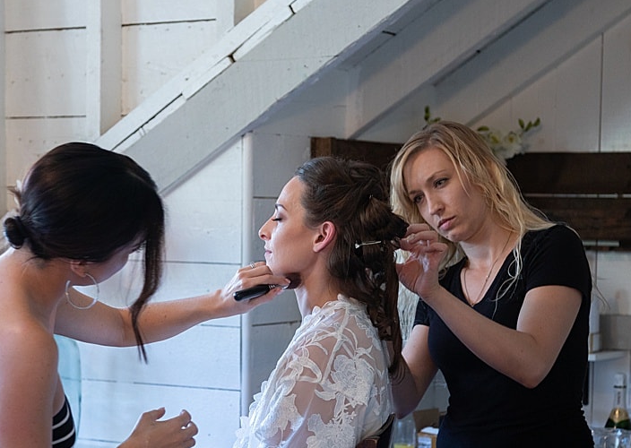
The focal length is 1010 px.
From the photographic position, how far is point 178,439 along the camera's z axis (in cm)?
135

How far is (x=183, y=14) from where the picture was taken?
1.95m

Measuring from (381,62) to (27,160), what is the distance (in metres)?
0.76

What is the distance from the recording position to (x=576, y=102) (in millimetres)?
2519

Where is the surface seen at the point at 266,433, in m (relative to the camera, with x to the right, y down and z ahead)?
(-0.07, 0.28, 1.36)

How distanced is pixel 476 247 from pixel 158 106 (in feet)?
2.22

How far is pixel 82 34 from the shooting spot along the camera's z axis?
1.97m

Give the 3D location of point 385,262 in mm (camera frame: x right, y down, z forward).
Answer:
(105, 57, 1515)

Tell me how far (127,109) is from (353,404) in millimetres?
900

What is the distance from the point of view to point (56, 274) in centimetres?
135

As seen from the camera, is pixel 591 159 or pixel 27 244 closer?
pixel 27 244

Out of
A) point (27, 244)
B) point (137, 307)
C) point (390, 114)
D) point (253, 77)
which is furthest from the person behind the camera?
point (390, 114)

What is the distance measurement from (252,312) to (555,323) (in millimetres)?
637

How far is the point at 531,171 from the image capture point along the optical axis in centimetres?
255

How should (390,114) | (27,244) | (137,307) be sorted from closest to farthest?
(27,244), (137,307), (390,114)

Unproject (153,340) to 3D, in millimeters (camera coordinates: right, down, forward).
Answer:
(-280, 202, 1745)

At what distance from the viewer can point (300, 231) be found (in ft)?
5.00

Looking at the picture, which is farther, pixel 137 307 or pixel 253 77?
pixel 253 77

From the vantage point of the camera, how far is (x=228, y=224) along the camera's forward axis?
1958 millimetres

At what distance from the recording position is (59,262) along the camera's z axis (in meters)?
1.34

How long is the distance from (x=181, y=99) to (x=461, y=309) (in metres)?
0.73

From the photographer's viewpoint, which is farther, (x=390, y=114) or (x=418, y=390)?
(x=390, y=114)

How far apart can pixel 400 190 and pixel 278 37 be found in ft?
1.29
